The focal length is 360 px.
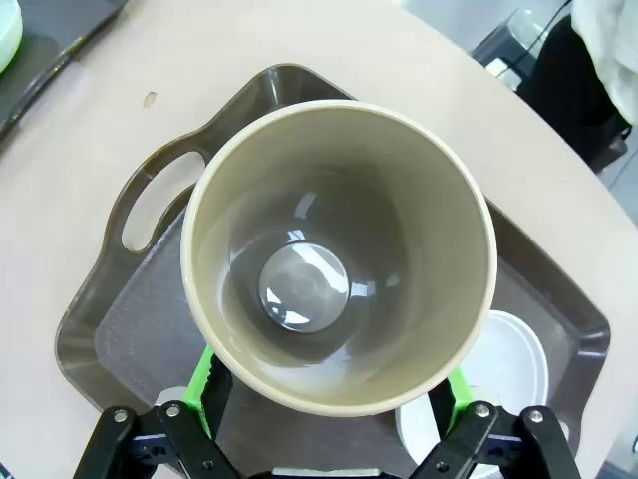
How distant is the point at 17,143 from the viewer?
0.794 ft

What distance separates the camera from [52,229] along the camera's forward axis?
0.236 metres

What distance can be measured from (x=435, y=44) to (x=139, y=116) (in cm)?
28.1

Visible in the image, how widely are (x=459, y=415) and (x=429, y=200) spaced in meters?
0.069

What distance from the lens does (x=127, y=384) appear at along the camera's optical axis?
0.734 ft

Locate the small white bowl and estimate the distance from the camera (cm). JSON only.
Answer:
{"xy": [513, 364], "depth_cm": 22.1}

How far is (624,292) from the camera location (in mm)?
291

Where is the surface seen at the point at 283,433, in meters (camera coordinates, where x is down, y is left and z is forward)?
(0.130, 0.026, 0.232)

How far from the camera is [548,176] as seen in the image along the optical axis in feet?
0.974

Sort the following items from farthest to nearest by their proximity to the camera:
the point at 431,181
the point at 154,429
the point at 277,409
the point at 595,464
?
the point at 595,464
the point at 277,409
the point at 431,181
the point at 154,429

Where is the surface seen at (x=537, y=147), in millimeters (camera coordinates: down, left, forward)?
(-99, -213, 301)

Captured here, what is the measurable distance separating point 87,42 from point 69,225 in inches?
7.32

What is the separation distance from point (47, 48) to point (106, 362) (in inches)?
12.53

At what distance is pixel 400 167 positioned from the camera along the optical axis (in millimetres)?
114

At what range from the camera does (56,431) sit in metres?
0.209

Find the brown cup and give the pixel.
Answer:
(339,259)

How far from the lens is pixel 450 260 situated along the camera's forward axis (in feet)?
0.369

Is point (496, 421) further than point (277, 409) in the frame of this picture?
No

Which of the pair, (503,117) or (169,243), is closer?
(169,243)
